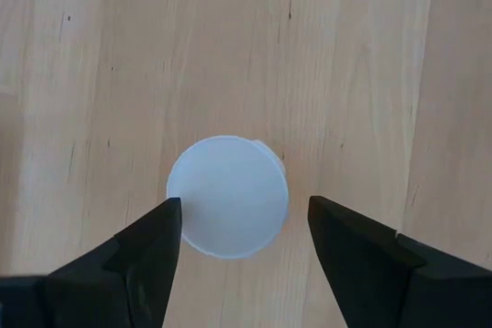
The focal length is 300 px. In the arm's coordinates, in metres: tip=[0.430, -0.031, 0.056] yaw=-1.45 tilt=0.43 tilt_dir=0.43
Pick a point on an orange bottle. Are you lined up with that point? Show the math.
Orange bottle: pixel (229, 197)
Spot straight below the gripper: (251, 213)
Gap right in the image ~ -0.007 m
Gap up in the image ~ 0.006 m
Image right, in the arm's axes = (cos(yaw), sin(yaw)) = (cos(-1.45), sin(-1.45)) = (0.121, -0.993)
Image up, in the arm's axes = (-sin(yaw), cos(yaw)) = (0.993, 0.121)
Move = gap right * image right + gap up * image up = -0.007 * (0.121, -0.993) + 0.006 * (0.993, 0.121) = (0.005, 0.008) m
New position = tip + move = (0.430, -0.031) + (0.005, 0.008) = (0.435, -0.023) m
Length of the move = sqrt(0.005**2 + 0.008**2) = 0.009 m
Lined up (within 0.02 m)? 0.009 < 0.02, so yes
